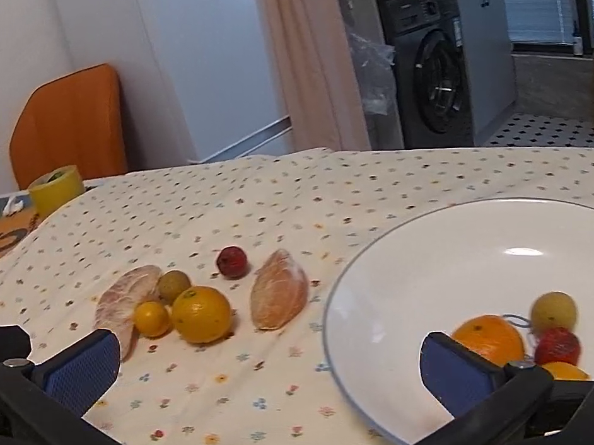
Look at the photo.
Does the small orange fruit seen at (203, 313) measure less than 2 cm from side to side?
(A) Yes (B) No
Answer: (B)
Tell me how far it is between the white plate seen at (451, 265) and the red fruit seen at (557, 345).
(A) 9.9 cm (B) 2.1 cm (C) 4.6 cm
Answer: (A)
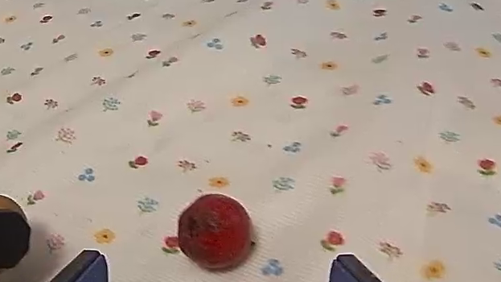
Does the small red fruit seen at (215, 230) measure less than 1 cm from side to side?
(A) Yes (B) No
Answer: (B)
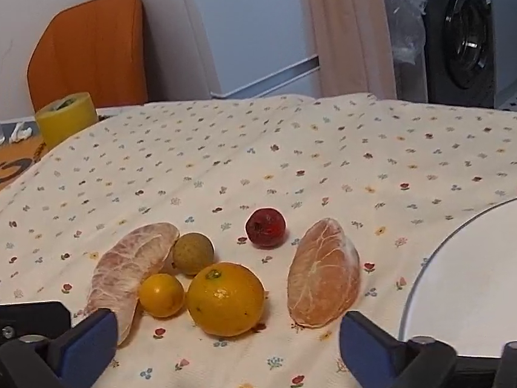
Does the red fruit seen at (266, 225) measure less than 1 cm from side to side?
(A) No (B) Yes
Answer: (A)
